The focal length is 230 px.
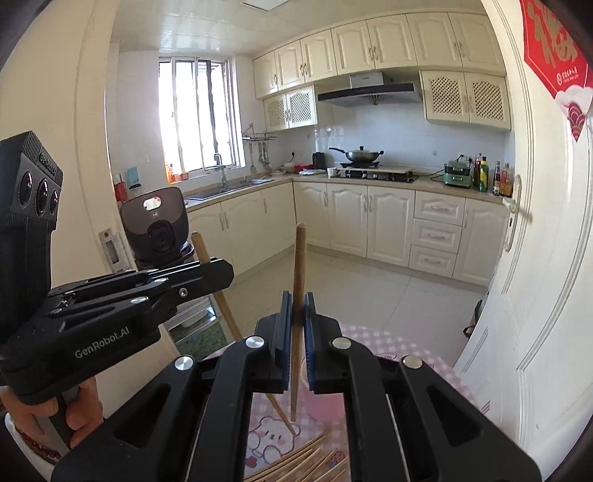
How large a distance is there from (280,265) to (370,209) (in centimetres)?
98.8

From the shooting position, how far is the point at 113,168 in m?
1.35

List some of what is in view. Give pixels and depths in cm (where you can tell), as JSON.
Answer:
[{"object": "round table", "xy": [389, 341], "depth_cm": 41.0}, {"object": "black appliance", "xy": [156, 223], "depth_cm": 74.0}, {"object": "upright chopstick", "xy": [299, 256]}]

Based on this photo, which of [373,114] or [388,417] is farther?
[373,114]

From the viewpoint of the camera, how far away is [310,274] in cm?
201.0

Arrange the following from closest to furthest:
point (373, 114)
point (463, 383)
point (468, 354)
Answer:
point (463, 383) < point (468, 354) < point (373, 114)

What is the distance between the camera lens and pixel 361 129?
2086 mm

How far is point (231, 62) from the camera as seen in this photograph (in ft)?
6.45

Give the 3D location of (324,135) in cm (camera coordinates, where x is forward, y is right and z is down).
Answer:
(238.6, 32.0, -120.2)

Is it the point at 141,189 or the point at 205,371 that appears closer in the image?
the point at 205,371

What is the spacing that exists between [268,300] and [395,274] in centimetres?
108.5

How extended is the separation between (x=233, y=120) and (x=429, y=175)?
212.9 centimetres

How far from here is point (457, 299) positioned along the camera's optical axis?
4.510 ft

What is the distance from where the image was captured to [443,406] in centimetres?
4.5

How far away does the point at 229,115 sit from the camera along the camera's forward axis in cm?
222.5

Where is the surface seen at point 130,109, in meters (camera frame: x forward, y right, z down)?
(1.318, -1.407, -1.117)

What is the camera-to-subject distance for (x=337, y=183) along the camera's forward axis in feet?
6.33

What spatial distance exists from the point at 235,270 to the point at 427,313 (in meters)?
1.55
